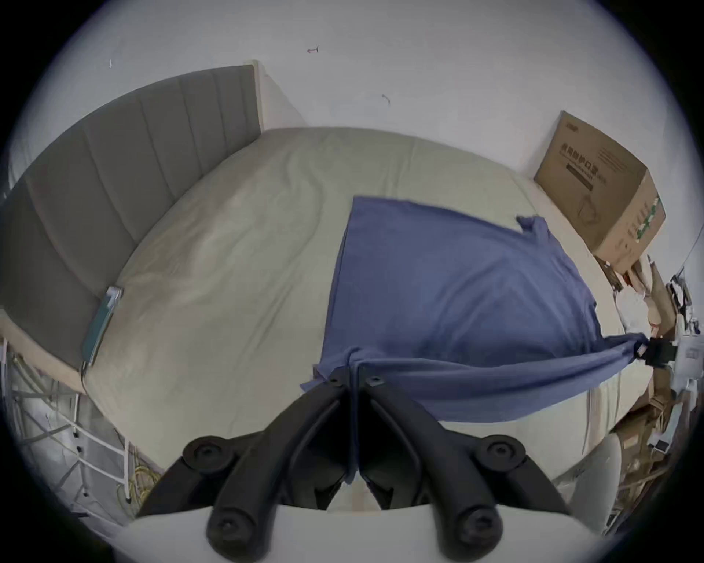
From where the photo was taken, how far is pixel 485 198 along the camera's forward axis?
482mm

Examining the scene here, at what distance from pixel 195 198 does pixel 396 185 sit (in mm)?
512

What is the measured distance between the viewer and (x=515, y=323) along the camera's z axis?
9.85 inches

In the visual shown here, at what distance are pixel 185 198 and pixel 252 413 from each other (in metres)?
0.561

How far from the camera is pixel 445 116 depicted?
69.1 cm

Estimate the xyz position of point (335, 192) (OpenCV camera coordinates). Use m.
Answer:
(-0.035, -0.191, 0.416)

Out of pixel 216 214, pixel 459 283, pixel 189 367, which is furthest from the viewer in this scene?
pixel 216 214

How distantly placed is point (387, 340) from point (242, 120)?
938mm

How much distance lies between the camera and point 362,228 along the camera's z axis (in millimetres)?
351

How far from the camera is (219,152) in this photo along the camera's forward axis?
53.1 cm

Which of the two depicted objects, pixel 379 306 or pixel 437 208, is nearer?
pixel 379 306

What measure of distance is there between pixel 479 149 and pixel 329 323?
110.3cm

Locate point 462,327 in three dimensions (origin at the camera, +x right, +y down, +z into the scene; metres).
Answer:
(0.145, 0.059, 0.246)

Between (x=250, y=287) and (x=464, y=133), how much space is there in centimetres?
108.6

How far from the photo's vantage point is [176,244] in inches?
12.43

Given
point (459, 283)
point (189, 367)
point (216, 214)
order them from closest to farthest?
point (189, 367) < point (459, 283) < point (216, 214)

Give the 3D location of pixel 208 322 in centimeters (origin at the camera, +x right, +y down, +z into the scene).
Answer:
(-19.3, 5.4, 23.4)

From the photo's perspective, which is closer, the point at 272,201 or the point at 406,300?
the point at 406,300

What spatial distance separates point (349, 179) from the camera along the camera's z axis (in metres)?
0.458

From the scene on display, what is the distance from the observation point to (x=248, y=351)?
0.219 metres

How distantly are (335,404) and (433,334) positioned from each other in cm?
19.8

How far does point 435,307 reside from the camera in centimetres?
26.6

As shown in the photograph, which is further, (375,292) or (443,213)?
(443,213)
